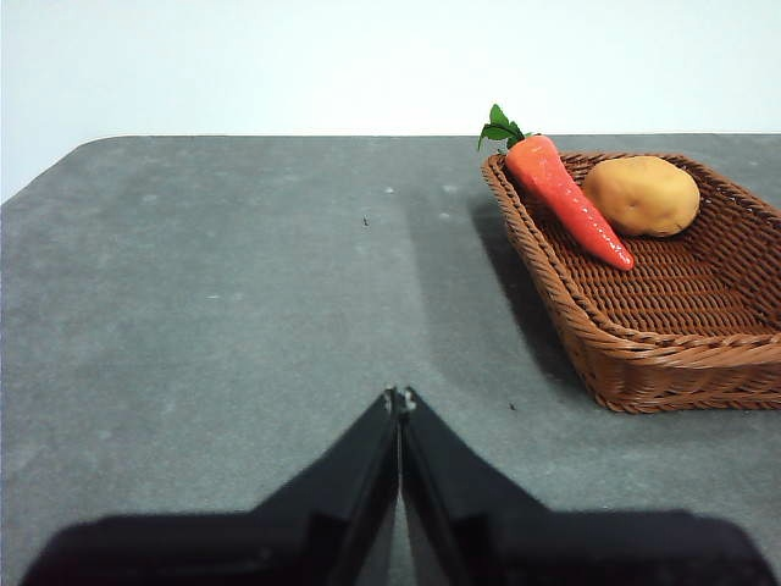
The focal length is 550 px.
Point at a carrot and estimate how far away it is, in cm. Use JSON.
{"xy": [532, 159], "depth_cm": 44.6}
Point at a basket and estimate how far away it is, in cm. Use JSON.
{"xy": [690, 298], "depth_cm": 38.5}
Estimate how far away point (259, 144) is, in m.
0.689
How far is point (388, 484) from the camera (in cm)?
11.1
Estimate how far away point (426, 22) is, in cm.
68.1
